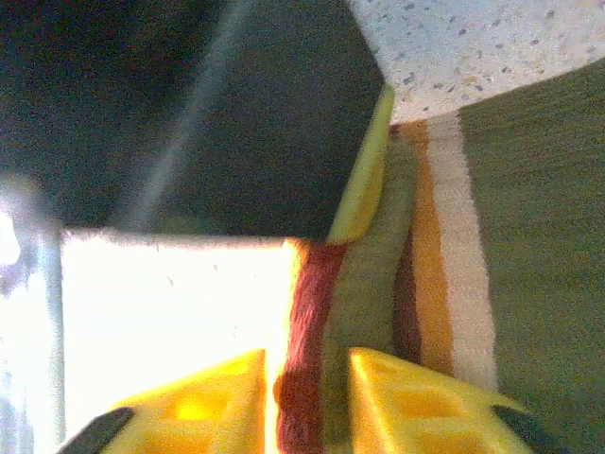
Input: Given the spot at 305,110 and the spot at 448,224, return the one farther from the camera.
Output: The spot at 448,224
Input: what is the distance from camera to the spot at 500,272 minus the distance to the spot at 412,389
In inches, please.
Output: 0.9 inches
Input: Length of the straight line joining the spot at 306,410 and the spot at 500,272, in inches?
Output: 2.4 inches
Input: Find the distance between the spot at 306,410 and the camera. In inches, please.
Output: 3.5 inches
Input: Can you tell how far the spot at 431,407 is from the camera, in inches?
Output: 2.8 inches
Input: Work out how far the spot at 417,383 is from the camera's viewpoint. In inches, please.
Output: 2.8 inches
